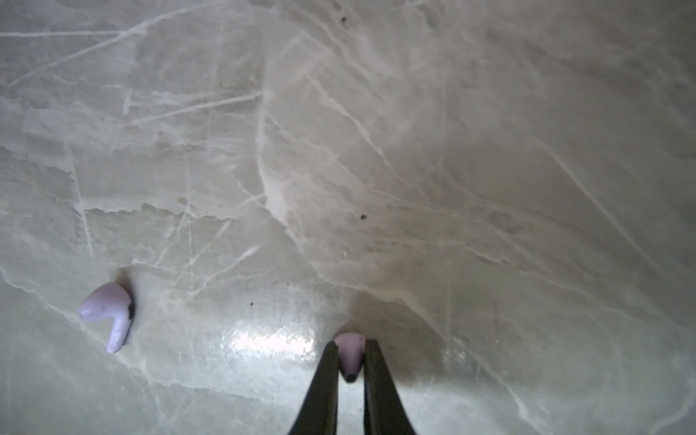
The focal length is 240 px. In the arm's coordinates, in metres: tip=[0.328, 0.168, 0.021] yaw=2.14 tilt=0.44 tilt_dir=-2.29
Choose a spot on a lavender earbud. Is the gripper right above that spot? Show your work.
Lavender earbud: at (110, 302)
Going straight down, the gripper lands at: (349, 349)
Error right in the picture ~ -0.108 m
Error up in the picture ~ 0.013 m
Picture right, in the arm's axes = (cos(yaw), sin(yaw)) = (cos(2.14), sin(2.14)) = (-0.539, 0.842)
Picture up, in the arm's axes = (-sin(yaw), cos(yaw)) = (-0.842, -0.539)
Move = error right * picture right + error up * picture up = -0.108 * (-0.539, 0.842) + 0.013 * (-0.842, -0.539) = (0.047, -0.098) m
New position = tip + move = (0.328, 0.168) + (0.047, -0.098) = (0.375, 0.070) m
Length of the move = sqrt(0.047**2 + (-0.098)**2) = 0.109 m
Lined up (within 0.02 m)? 0.109 >= 0.02, so no
